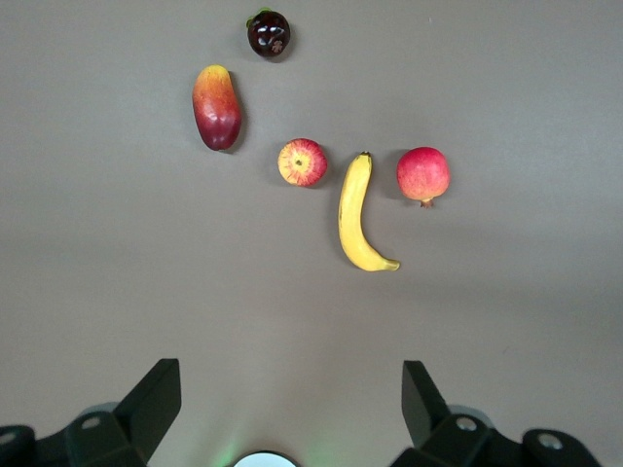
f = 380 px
(1) How far would the fingers have to move in a straight line to touch the banana?
Solution: approx 43.4 centimetres
